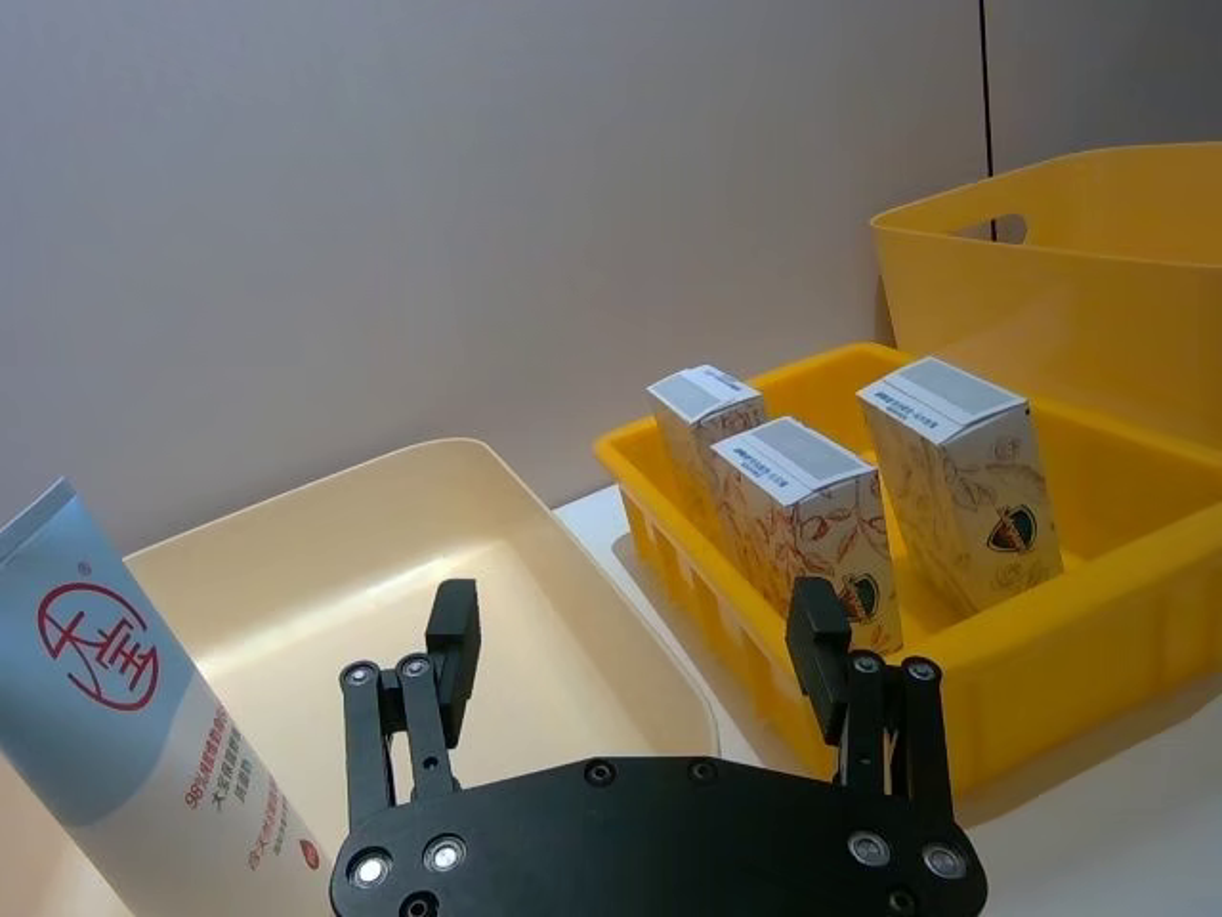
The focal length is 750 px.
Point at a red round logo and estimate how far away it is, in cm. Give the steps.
Position in the image: (96, 635)
Edges: (50, 593), (151, 694)
Apparent size = sqrt((151 - 50)**2 + (694 - 593)**2) = 143 px
Actual size ~ 3.7 cm
Depth = focal length * actual size / apparent size = 750 * 3.7 / 143 = 19.4 cm
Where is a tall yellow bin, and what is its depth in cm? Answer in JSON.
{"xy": [1096, 314], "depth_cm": 35.3}
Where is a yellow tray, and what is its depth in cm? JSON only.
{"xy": [1121, 629], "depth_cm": 23.1}
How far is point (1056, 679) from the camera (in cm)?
23.5
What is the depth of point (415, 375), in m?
0.461
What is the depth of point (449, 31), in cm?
40.7
